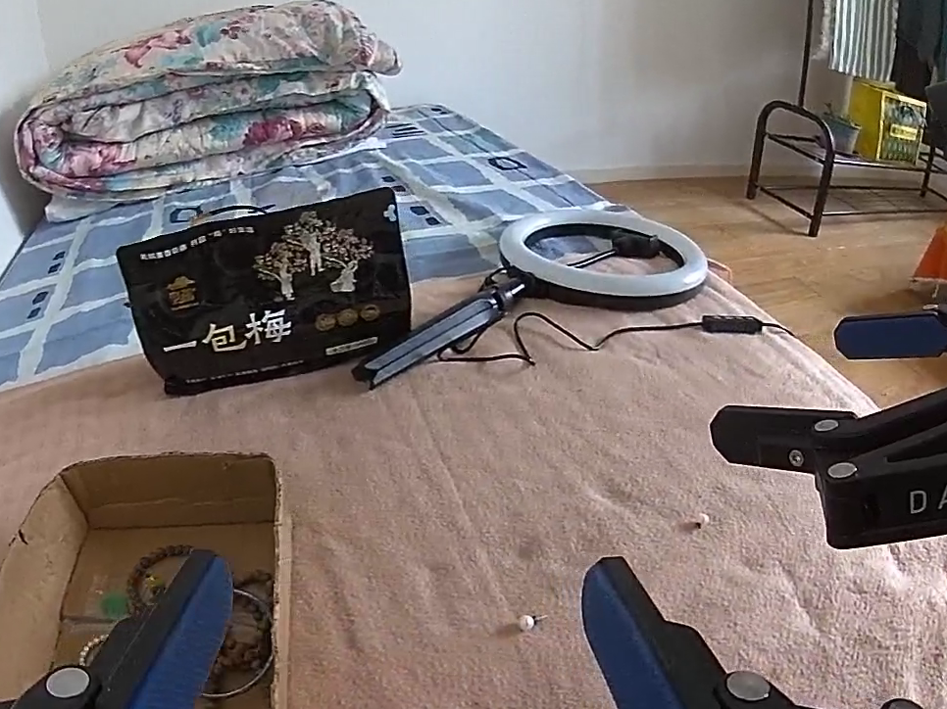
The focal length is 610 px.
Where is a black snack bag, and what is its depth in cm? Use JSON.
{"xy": [298, 290], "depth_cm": 49.7}
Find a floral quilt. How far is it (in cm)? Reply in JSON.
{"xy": [260, 86], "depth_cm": 98.7}
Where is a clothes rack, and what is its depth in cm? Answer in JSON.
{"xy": [816, 144], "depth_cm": 152.1}
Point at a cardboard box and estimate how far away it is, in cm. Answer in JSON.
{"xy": [102, 515], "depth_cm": 39.2}
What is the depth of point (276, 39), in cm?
92.2
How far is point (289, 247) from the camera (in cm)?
47.4
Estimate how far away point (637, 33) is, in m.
1.549
